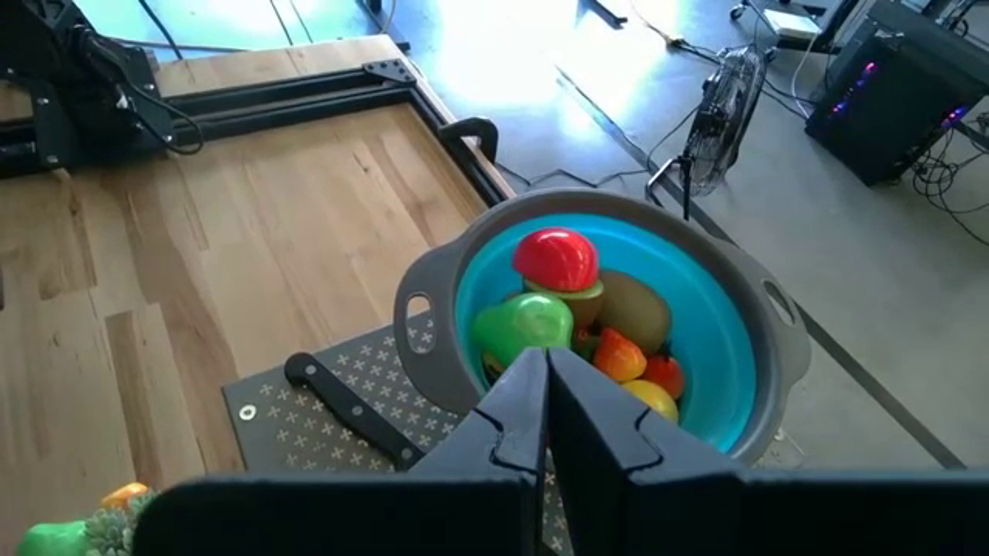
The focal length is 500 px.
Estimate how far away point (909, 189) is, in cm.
244.5
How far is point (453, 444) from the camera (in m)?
0.064
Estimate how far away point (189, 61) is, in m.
0.697
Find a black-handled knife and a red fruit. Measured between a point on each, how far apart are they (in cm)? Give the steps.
Black-handled knife: pixel (306, 372), depth ≈ 30.2 cm
Red fruit: pixel (553, 261), depth ≈ 30.6 cm
Gap in the image plane ≈ 16.5 cm
Depth gap = 30.6 - 30.2 = 0.4 cm
Distance = √(gap in the image plane² + depth gap²) = √(16.5² + 0.4²) = 16.5 cm
